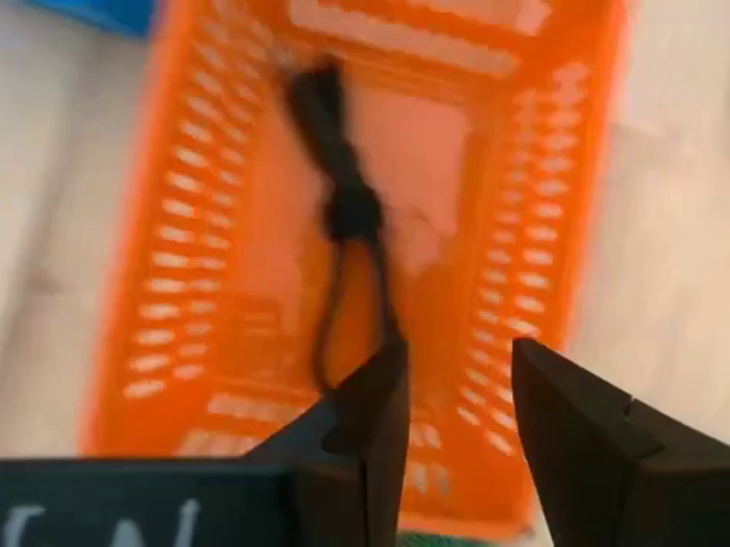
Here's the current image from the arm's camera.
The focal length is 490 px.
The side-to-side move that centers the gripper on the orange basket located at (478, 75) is 0.5 in right.
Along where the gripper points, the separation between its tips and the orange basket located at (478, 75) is 4.0 in.
